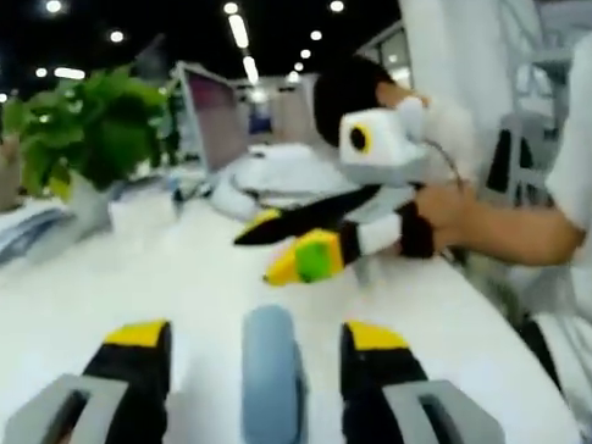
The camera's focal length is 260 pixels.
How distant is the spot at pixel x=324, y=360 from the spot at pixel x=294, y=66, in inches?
about 268.2 inches
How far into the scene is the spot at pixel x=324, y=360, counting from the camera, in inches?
about 5.4 inches
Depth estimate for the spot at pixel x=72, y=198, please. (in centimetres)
about 29.7 centimetres
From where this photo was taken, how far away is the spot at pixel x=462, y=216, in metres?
about 0.209 metres
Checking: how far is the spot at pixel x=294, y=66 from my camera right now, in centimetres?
about 568.5 centimetres
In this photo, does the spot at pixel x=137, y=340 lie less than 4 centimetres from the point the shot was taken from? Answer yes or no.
no
